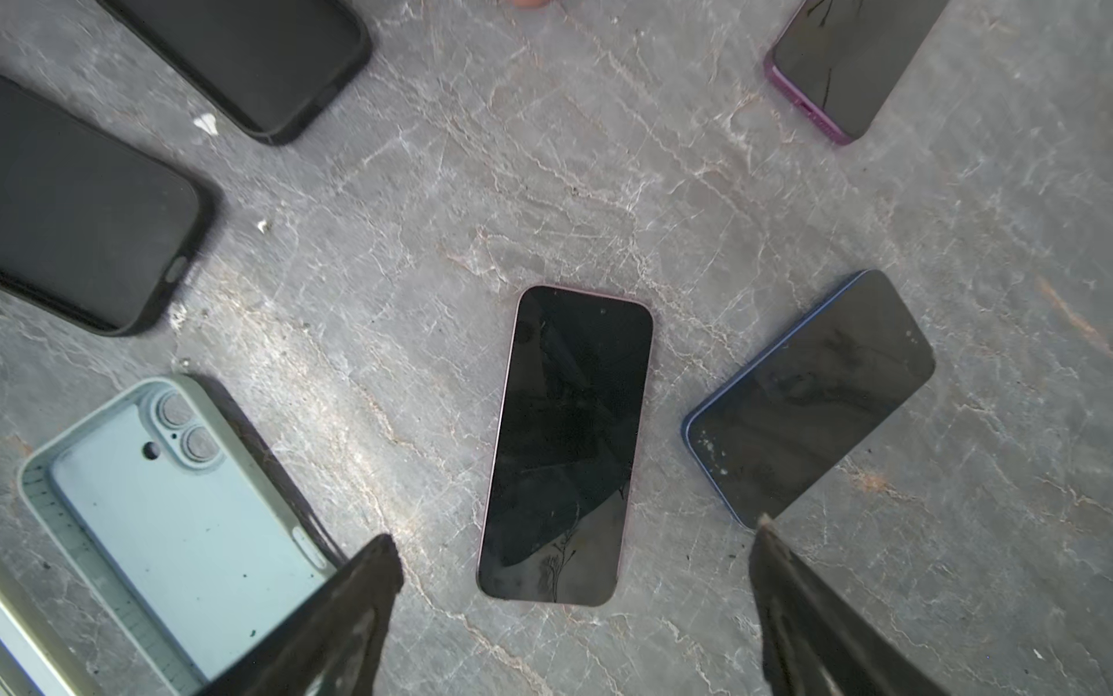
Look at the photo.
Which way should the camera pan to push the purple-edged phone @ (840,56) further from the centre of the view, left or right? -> left
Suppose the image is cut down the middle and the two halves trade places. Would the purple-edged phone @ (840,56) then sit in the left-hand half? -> yes
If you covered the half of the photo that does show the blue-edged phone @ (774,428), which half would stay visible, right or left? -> left
